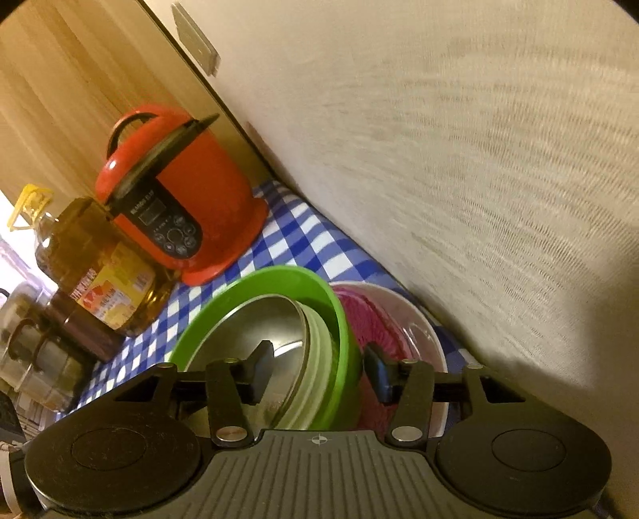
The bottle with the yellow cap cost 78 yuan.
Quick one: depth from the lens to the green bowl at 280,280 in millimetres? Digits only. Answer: 171
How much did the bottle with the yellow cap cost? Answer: It cost 78 yuan.
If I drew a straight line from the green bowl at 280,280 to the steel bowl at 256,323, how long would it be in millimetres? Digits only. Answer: 30
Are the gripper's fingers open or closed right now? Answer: They are open.
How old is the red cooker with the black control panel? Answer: I can't tell how old the cooker is from a photo.
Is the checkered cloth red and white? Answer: No, the checkered cloth is blue and white.
